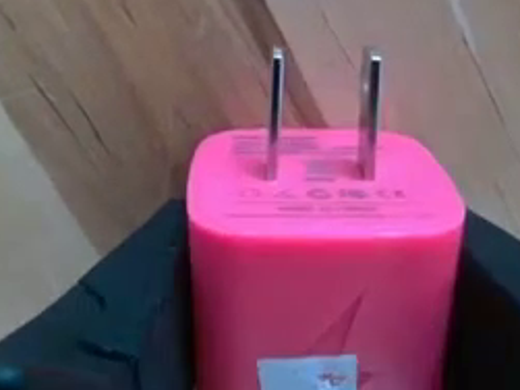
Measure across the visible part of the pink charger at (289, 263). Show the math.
Real span ≈ 3.2 cm
Edges: (191, 263), (458, 263)
Span in pixels = 458 - 191 = 267 px
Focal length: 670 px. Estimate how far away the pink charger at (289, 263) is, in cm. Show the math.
Distance from the camera = focal length * real span / span in pixels = 670 * 3.2 / 267 = 8.0 cm
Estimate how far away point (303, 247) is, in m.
0.08
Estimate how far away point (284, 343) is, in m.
0.08
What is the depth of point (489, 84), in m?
0.10
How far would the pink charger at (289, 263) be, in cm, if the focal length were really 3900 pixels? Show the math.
Distance from the camera = focal length * real span / span in pixels = 3900 * 3.2 / 267 = 46.7 cm
